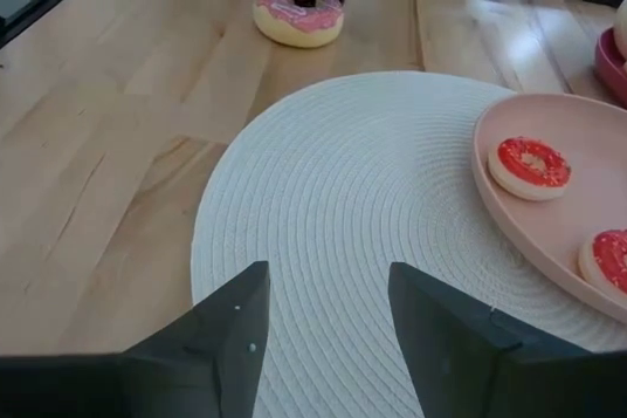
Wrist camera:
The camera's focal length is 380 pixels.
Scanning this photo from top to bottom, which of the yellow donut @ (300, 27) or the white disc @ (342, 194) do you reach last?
the white disc
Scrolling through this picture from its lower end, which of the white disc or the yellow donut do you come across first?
the white disc
